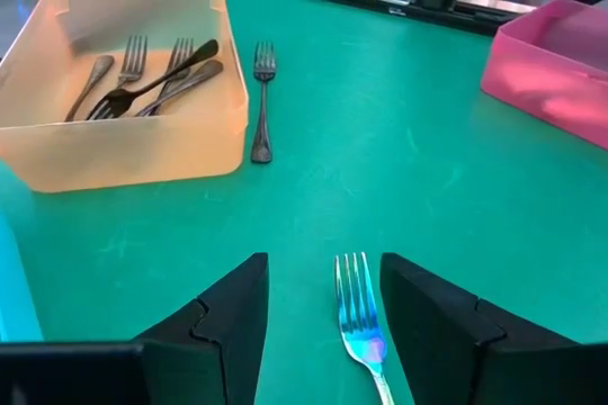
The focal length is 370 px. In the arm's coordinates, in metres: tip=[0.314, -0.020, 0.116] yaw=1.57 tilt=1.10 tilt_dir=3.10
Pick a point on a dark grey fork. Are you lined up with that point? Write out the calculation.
Dark grey fork: at (136, 46)
Where the gripper would land if it went straight down: (292, 393)
Gap right in the picture ≈ -0.181 m
Gap up in the picture ≈ 0.359 m
Picture right, in the arm's axes = (cos(yaw), sin(yaw)) = (cos(1.57), sin(1.57)) = (0.001, 1.000)
Picture up, in the arm's axes = (-sin(yaw), cos(yaw)) = (-1.000, 0.001)
Move = gap right * picture right + gap up * picture up = -0.181 * (0.001, 1.000) + 0.359 * (-1.000, 0.001) = (-0.359, -0.181) m
Goal = tip + move = (0.314, -0.020) + (-0.359, -0.181) = (-0.045, -0.201) m
Distance to move = sqrt((-0.359)^2 + (-0.181)^2) = 0.402 m
Lined up (within 0.02 m)? 0.402 >= 0.02, so no
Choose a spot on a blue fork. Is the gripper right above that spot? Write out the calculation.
Blue fork: at (361, 335)
Where the gripper would land if it went straight down: (292, 393)
Gap right in the picture ≈ 0.042 m
Gap up in the picture ≈ 0.032 m
Picture right, in the arm's axes = (cos(yaw), sin(yaw)) = (cos(1.57), sin(1.57)) = (0.001, 1.000)
Picture up, in the arm's axes = (-sin(yaw), cos(yaw)) = (-1.000, 0.001)
Move = gap right * picture right + gap up * picture up = 0.042 * (0.001, 1.000) + 0.032 * (-1.000, 0.001) = (-0.032, 0.042) m
Goal = tip + move = (0.314, -0.020) + (-0.032, 0.042) = (0.282, 0.022) m
Distance to move = sqrt((-0.032)^2 + 0.042^2) = 0.053 m
Lined up (within 0.02 m)? 0.053 >= 0.02, so no
